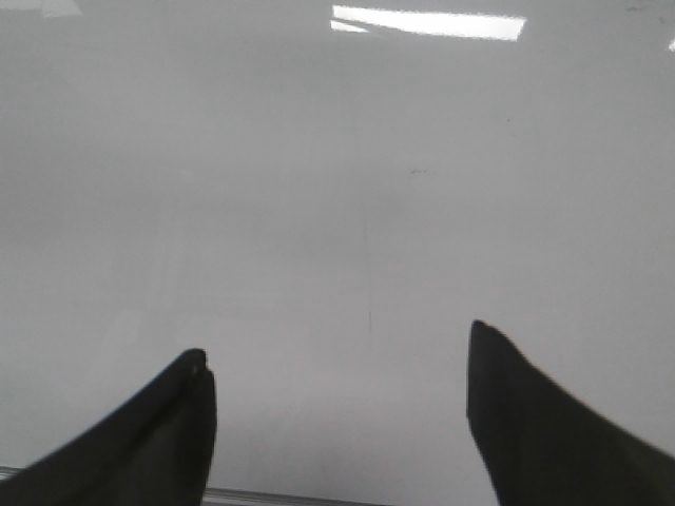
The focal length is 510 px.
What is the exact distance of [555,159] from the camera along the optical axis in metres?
0.315

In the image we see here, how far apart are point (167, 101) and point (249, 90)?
0.051 metres

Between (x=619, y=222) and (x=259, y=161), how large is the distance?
0.219 metres

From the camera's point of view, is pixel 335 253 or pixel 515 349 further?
pixel 335 253

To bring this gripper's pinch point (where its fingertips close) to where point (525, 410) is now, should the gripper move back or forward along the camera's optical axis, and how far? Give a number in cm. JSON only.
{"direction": "back", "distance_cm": 2.9}

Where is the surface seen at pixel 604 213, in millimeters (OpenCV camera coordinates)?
(157, -17, 310)

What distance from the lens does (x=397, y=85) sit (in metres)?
0.323

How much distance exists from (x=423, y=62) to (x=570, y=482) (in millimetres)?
291

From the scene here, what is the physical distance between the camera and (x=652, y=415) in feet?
1.008

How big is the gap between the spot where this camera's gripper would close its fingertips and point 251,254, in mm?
202

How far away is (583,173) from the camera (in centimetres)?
31.3

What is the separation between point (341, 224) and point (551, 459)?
239mm

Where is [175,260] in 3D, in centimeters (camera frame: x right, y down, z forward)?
(-9.9, 1.2, 31.0)

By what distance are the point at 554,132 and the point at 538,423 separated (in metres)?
0.270

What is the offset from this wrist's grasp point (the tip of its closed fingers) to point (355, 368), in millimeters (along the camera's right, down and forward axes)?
(8, 48, 207)

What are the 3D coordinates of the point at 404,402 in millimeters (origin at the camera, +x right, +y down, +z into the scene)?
(39, 100, 323)

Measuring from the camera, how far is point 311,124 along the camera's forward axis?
320mm

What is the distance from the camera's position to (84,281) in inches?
12.48

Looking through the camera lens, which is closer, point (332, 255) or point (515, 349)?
point (515, 349)

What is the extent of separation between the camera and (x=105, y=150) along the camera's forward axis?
320 mm

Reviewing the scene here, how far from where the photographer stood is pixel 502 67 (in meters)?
0.322

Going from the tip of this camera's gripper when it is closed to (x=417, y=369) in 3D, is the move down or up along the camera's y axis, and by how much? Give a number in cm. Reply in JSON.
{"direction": "down", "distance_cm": 4.7}

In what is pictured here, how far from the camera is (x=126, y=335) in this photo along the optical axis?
321 millimetres

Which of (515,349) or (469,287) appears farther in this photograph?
(469,287)

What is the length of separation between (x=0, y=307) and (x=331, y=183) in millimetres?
221
